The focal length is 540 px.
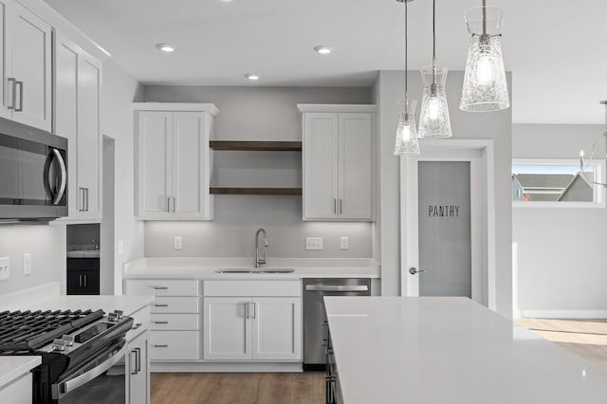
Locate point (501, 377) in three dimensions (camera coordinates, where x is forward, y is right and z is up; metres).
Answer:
(1.55, 0.56, -0.50)

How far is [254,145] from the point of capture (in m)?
4.81

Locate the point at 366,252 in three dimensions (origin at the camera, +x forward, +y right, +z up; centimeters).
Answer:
(503, 58, -47)

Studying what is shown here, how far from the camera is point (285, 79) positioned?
480cm

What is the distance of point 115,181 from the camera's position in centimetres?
429

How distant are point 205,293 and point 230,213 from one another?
904 millimetres

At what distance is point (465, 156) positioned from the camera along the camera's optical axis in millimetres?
4586

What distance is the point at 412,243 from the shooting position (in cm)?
453

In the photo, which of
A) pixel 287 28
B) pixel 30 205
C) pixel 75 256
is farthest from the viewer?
pixel 75 256

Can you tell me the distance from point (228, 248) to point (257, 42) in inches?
80.9

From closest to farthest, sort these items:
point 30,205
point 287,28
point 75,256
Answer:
point 30,205 < point 287,28 < point 75,256

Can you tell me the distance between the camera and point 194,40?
12.3 ft

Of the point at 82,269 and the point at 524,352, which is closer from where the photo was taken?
the point at 524,352

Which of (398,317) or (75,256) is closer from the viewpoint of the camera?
(398,317)

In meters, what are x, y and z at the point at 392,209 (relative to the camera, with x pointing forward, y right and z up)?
(4.47, 0.73, -0.06)

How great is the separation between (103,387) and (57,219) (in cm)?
87

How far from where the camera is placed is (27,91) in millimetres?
2371

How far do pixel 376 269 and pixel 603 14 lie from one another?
2452 mm

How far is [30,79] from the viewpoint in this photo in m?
2.41

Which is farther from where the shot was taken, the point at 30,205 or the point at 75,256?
the point at 75,256

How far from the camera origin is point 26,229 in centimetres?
284

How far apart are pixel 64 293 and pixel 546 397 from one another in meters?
2.75

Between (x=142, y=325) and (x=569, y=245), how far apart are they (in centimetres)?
593
